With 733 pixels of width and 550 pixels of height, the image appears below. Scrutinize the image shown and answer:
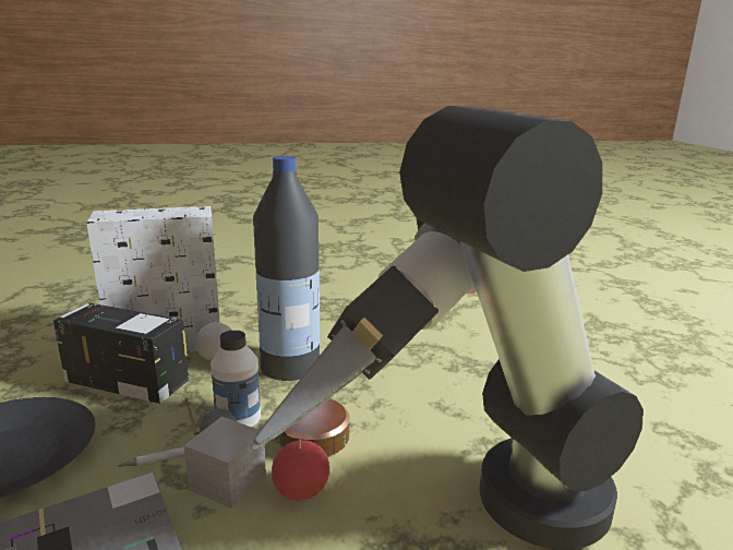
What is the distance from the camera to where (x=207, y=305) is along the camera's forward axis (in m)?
0.869

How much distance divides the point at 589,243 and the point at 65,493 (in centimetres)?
129.0

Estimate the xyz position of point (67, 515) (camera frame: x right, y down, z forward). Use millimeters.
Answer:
(-279, 225, 539)

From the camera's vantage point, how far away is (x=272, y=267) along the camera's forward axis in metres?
0.756

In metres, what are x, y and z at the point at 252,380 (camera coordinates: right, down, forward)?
(-0.139, 0.129, 0.695)

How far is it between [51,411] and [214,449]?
10.59 inches

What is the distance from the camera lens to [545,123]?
359 millimetres

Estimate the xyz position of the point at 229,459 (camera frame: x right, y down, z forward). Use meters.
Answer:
(-0.136, 0.184, 0.569)

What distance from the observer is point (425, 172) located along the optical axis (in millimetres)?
421

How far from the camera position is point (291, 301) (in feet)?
2.534

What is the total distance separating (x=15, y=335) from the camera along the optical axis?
93.2 cm

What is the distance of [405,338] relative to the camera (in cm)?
44.4

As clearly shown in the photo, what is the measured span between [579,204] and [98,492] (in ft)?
1.711

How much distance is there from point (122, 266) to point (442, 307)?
0.529 m

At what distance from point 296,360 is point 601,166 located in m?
0.530

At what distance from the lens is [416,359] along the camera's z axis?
87.9cm

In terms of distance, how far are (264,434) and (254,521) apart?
216mm

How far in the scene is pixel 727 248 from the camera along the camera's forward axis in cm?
146.2
